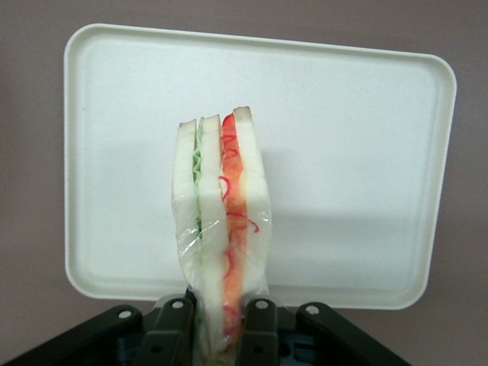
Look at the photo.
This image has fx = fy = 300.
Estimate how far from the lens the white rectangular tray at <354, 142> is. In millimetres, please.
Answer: about 303 mm
